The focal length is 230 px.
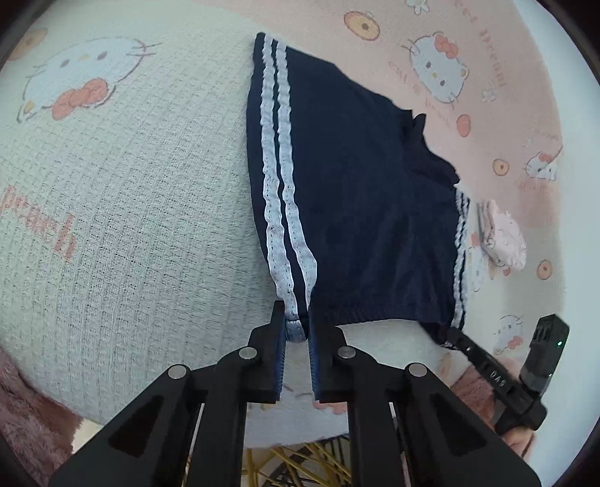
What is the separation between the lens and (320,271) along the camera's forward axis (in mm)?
151

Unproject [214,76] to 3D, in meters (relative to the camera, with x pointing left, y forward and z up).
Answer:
(0.065, 0.136, 0.134)

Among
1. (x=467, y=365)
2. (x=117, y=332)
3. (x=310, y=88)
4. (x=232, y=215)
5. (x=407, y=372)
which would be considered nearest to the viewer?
(x=407, y=372)

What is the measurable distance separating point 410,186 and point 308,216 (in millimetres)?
144

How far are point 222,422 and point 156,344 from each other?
0.074m

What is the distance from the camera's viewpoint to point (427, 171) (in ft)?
0.817

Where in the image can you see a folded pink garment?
(502, 239)

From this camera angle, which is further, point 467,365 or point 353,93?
point 467,365

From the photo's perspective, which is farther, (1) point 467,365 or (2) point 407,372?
(1) point 467,365

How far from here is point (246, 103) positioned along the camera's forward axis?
14.7 cm

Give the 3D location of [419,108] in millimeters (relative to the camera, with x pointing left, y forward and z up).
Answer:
(-210, 304, 239)

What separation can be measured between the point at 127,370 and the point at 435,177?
14.21 inches

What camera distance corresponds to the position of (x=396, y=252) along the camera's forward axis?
19.2cm

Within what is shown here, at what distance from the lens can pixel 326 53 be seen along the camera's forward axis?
210mm

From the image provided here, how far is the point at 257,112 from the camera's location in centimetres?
14.3

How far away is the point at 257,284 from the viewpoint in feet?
0.432

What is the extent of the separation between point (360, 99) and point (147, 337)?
274 mm

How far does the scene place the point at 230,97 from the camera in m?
0.140
